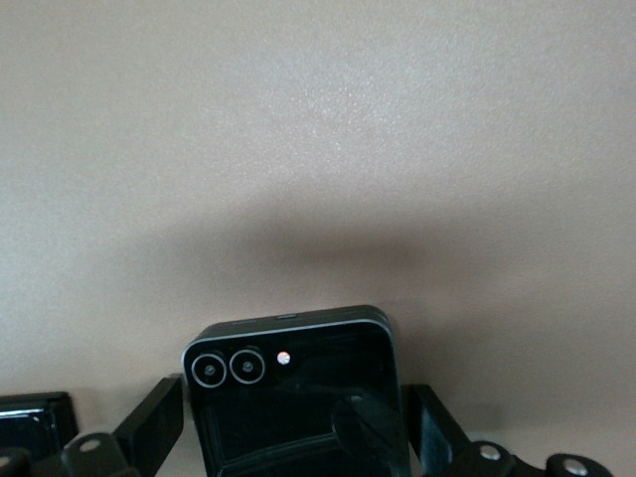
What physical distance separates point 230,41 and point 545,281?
0.433 feet

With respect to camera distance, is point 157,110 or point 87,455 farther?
point 157,110

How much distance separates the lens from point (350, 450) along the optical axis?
128 mm

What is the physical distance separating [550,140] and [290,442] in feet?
0.429

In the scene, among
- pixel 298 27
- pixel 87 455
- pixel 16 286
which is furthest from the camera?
pixel 16 286

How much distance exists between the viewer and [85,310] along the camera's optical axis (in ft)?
0.473

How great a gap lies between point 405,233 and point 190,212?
0.247 feet

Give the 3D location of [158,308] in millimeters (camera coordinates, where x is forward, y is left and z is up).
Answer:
(142, 60, -24)

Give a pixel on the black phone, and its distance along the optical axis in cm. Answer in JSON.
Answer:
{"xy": [296, 393], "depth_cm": 12.7}

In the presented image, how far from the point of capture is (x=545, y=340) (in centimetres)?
13.2

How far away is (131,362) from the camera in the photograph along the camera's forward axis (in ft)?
0.478

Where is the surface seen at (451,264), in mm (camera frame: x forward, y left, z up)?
(131, -44, -7)

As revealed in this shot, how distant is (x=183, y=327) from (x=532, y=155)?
134 mm

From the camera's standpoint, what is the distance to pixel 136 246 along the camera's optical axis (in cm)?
13.9

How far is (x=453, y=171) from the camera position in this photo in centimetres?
12.6

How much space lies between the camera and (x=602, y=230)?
125 millimetres

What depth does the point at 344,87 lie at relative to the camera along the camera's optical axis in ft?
0.410
